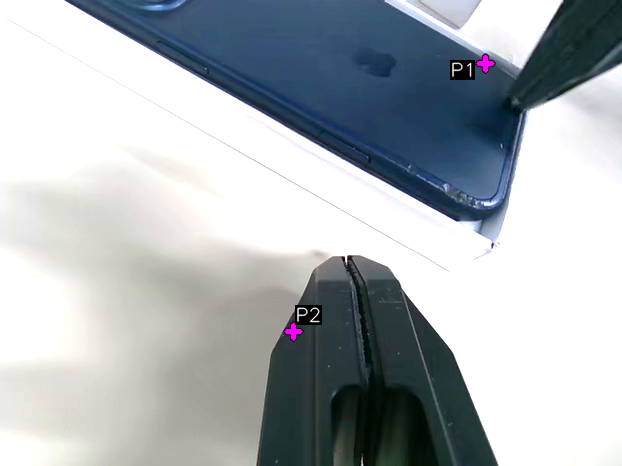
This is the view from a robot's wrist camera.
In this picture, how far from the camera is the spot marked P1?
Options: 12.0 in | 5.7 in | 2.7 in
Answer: 5.7 in
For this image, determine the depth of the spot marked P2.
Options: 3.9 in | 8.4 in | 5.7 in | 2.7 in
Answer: 2.7 in
